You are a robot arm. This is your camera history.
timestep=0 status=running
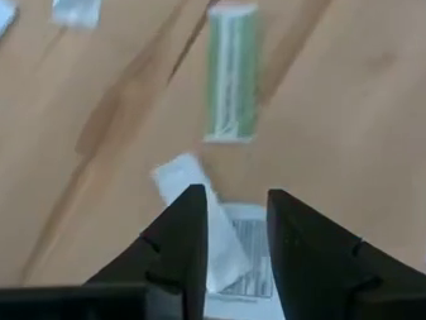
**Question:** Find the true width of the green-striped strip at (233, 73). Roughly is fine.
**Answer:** 1 inch

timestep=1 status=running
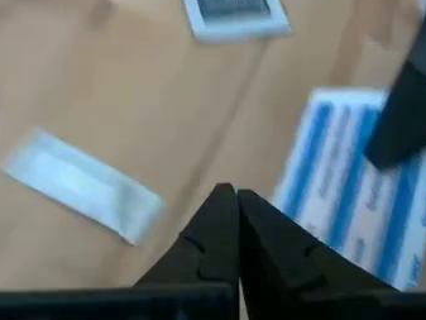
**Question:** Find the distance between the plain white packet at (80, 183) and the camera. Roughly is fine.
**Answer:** 6 inches

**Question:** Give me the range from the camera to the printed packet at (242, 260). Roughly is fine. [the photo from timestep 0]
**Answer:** 7 inches

